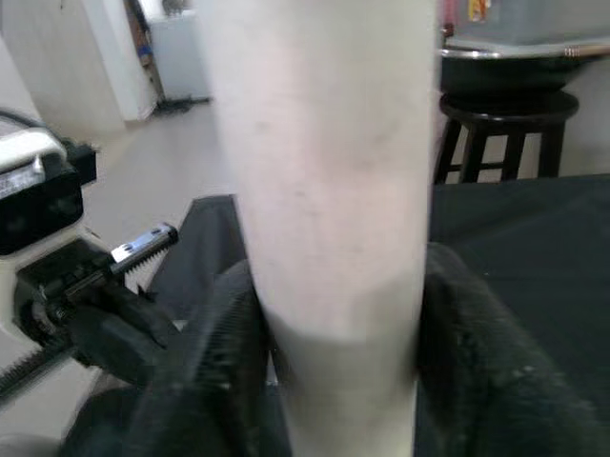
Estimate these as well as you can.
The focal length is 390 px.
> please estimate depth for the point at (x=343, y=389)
It's about 7.3 cm away.
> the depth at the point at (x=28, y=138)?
Roughly 15.7 cm from the viewpoint.
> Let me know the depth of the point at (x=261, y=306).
I'd estimate 7.2 cm.
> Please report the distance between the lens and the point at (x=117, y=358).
Approximately 14.9 cm.
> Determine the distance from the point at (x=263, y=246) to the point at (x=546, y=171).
Somewhere around 93.2 cm.
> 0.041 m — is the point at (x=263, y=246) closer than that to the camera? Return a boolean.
False
